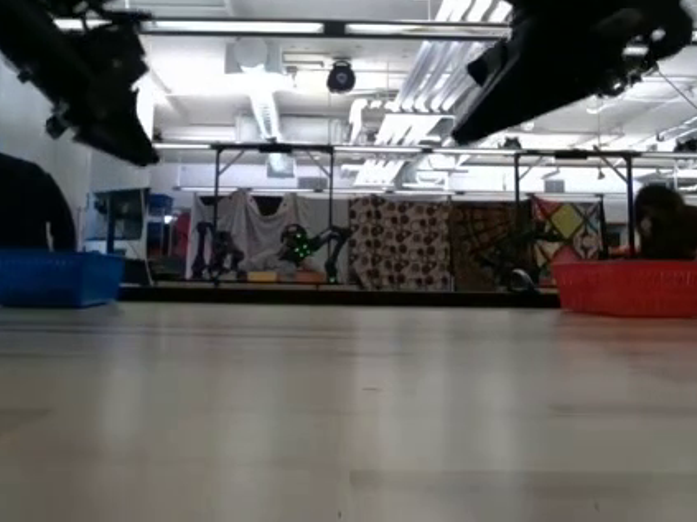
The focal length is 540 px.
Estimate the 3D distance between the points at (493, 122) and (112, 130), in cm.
35.9
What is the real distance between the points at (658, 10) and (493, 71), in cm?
11.1
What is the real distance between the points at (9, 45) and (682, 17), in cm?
50.6
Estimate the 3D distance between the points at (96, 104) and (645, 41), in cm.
40.1
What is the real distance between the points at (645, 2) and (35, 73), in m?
0.479
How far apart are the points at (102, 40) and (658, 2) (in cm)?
46.3
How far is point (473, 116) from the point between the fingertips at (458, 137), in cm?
1.6
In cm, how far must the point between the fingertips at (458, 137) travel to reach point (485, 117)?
2.0
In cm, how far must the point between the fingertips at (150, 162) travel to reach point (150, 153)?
2.0
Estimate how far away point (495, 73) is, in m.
0.353
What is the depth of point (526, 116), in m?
0.331
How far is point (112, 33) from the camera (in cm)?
53.2
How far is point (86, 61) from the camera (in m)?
0.516
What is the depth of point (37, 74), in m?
0.497
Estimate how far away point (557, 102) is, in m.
0.327
